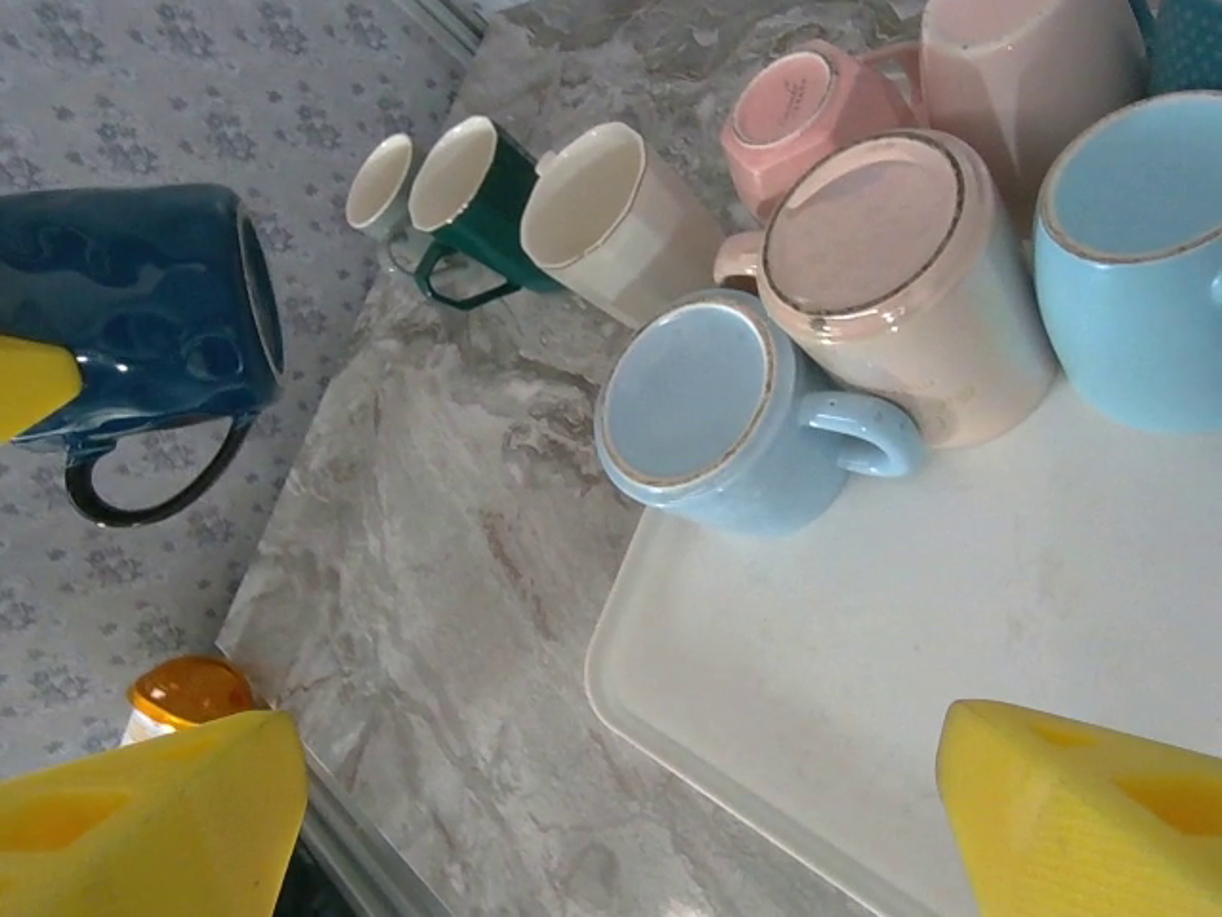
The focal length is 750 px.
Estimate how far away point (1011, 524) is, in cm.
30.4
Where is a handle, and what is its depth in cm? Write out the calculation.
Location: (884, 447)
Endpoints: (806, 424), (922, 444)
Size in pixels = sqrt((922 - 806)^2 + (444 - 424)^2) = 118 px
True size ≈ 4.9 cm
Distance = focal length * true size / size in pixels = 750 * 4.9 / 118 = 31.1 cm
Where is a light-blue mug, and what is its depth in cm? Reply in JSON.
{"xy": [722, 430], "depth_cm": 30.7}
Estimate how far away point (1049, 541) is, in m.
0.293
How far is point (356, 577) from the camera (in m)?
0.599
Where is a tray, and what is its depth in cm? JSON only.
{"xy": [1041, 572], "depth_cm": 29.1}
